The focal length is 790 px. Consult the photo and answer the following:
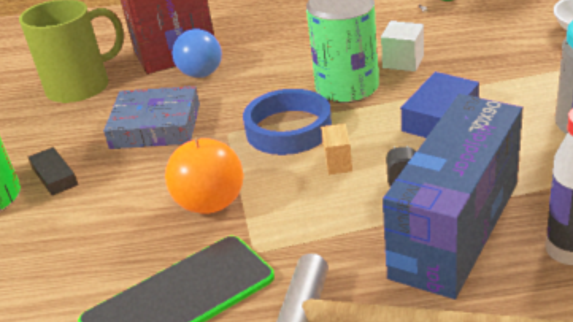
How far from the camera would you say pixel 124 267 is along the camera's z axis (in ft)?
2.350

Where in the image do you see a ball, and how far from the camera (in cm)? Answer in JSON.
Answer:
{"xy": [197, 53], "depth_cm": 93.6}

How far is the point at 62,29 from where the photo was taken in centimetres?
90.8

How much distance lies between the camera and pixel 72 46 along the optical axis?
92.3 cm

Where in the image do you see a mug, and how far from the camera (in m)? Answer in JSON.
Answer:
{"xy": [69, 48], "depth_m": 0.922}

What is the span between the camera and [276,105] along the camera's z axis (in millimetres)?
885

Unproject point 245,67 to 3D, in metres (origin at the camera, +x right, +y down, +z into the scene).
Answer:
(-0.048, -0.114, 0.984)

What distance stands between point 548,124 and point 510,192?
136mm

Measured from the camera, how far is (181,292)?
66.9cm

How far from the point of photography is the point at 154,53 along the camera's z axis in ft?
3.223

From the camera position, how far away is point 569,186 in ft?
1.973

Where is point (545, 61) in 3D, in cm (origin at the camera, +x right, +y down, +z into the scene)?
(31.1, -12.1, 92.1)

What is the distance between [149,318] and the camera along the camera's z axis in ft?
2.135
